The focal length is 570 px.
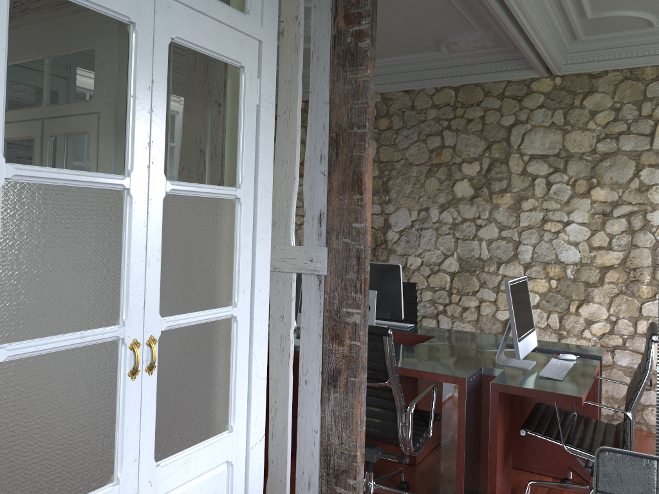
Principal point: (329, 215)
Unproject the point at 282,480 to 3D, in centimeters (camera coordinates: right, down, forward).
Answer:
(-21, 117, 252)

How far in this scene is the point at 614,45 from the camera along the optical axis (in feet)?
14.5

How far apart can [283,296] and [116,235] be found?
3.43ft

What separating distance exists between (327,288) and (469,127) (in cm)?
311

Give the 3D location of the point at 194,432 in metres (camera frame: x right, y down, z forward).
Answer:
(-0.45, 0.73, 1.92)

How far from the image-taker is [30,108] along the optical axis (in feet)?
4.60

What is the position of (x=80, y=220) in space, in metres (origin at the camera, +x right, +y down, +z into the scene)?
(-0.67, 0.01, 1.53)

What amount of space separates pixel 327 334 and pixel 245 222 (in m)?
0.64

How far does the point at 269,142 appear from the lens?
87.0 inches

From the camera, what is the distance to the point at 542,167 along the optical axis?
474 cm

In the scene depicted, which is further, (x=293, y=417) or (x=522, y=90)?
(x=522, y=90)

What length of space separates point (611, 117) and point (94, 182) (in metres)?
4.16

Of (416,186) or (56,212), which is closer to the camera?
(56,212)

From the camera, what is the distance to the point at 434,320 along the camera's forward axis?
17.0ft

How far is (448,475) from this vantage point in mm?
3444

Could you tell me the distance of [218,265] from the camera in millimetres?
2010

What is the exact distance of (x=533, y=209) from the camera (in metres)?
4.77

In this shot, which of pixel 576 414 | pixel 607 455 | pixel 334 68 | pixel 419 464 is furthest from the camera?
pixel 419 464

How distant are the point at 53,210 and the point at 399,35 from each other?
3568 mm

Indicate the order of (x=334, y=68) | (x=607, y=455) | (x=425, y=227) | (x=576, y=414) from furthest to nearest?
(x=425, y=227) > (x=576, y=414) > (x=334, y=68) > (x=607, y=455)

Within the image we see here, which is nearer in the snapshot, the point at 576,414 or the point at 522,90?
the point at 576,414

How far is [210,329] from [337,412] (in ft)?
2.43

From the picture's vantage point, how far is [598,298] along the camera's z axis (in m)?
4.49
